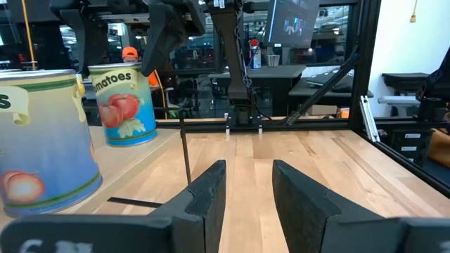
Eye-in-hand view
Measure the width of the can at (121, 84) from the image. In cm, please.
6cm.
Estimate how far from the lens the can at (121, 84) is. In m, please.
0.26m.
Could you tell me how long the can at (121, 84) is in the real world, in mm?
97mm.
